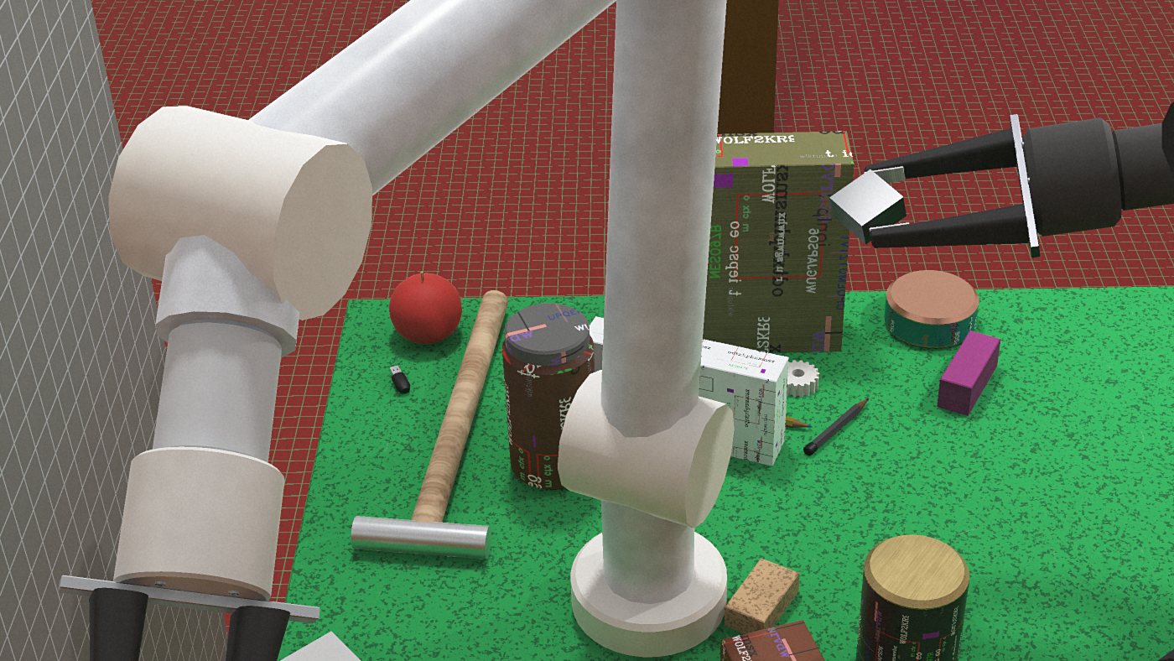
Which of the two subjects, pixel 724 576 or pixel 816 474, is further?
pixel 816 474

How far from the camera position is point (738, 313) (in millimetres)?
1616

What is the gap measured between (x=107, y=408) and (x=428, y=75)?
0.759 metres

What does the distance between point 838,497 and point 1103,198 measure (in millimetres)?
379

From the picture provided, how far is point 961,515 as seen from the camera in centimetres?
146.0

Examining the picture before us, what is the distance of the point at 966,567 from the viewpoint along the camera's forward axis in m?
1.260

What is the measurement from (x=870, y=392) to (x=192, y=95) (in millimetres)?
2314

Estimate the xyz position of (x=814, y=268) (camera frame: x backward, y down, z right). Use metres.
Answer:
(-1.586, -0.055, 0.203)

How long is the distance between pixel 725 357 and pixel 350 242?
2.015ft

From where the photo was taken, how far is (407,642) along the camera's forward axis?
136.5 centimetres

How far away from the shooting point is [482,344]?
1.627 m

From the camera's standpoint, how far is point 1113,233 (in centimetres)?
308.5

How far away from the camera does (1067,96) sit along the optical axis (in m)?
3.471

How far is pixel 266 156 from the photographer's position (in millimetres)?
875

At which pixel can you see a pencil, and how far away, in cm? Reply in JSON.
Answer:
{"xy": [833, 428], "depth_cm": 154.1}

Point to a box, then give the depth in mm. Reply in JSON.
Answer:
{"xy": [761, 597], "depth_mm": 1362}

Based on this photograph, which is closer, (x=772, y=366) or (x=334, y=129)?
(x=334, y=129)

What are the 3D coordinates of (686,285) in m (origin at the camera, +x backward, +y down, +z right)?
(-1.197, -0.030, 0.067)
